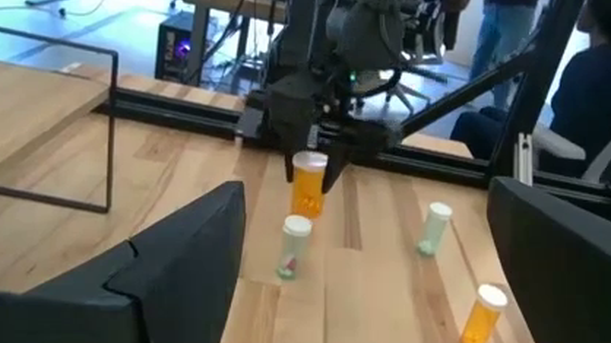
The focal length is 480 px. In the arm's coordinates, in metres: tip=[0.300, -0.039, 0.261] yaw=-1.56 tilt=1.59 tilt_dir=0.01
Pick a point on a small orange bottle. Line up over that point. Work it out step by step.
Small orange bottle: pixel (307, 187)
Where the gripper would land: below the image
Gap right in the image ≈ 0.017 m
Gap up in the image ≈ 0.379 m
Image right, in the arm's axes = (cos(yaw), sin(yaw)) = (cos(-1.56), sin(-1.56)) = (0.011, -1.000)
Image up, in the arm's axes = (-sin(yaw), cos(yaw)) = (1.000, 0.011)
Move = gap right × image right + gap up × image up = 0.017 × (0.011, -1.000) + 0.379 × (1.000, 0.011) = (0.379, -0.013) m
New position = tip + move = (0.300, -0.039) + (0.379, -0.013) = (0.679, -0.052) m
Distance to move = √(0.379² + (-0.013)²) = 0.379 m
Lined up before the move (within 0.02 m)? 0.379 ≥ 0.02, so no
